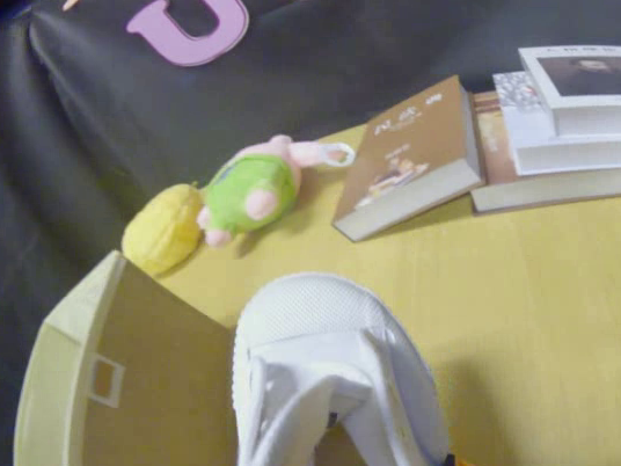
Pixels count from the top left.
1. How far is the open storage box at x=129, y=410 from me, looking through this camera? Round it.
approx. 24 cm
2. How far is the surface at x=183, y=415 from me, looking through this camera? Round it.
approx. 28 cm
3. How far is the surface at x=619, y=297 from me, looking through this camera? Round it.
approx. 21 cm
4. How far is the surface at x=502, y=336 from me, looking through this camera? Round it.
approx. 25 cm
